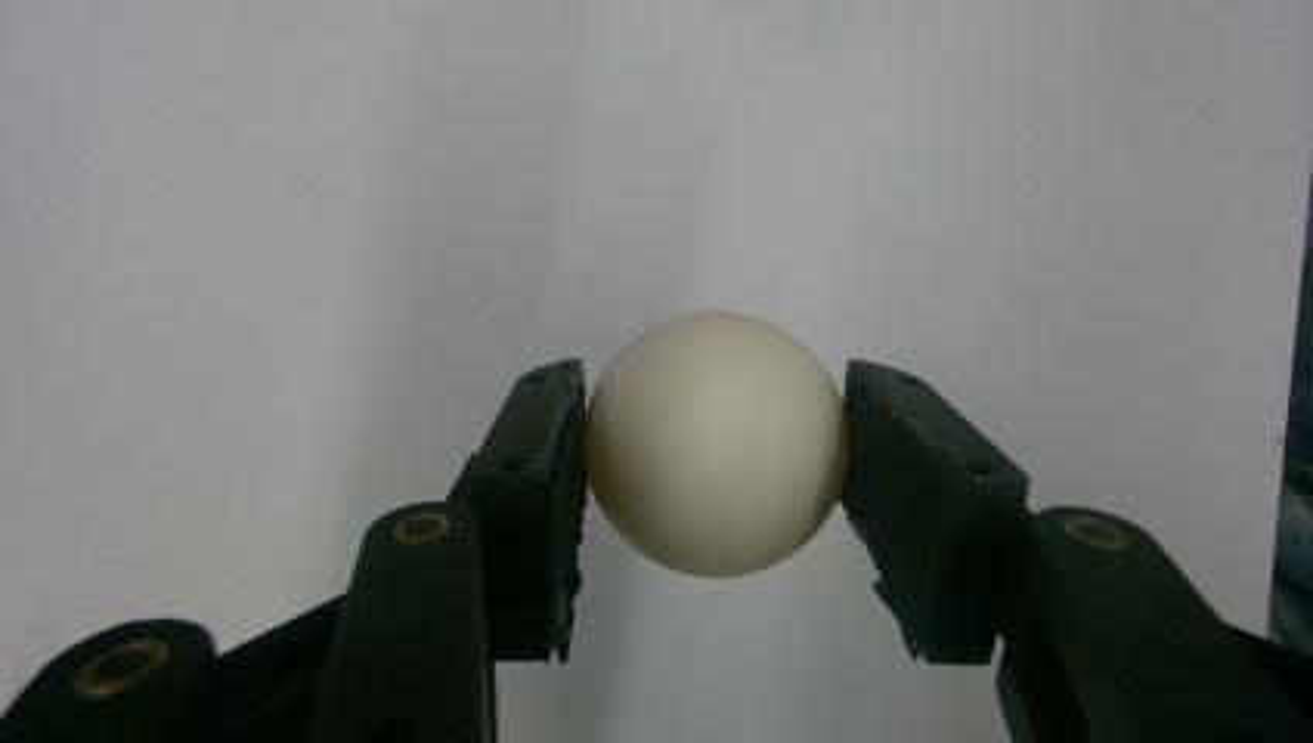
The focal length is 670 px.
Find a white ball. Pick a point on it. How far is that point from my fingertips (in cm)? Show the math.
Where the fingertips would meet: pixel (713, 416), depth ≈ 11.4 cm
White ball: pixel (716, 425), depth ≈ 8.0 cm
Forward = object depth - fingertip depth = 8.0 - 11.4 = -3.4 cm
Right of the fingertips ≈ -0.2 cm
Down from the fingertips ≈ -0.1 cm
Total distance = √(forward² + right² + down²) = √((-3.4)² + (-0.2)² + (-0.1)²) = 3.4 cm
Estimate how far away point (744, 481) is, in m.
0.080
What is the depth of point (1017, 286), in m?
0.219
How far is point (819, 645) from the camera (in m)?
0.221
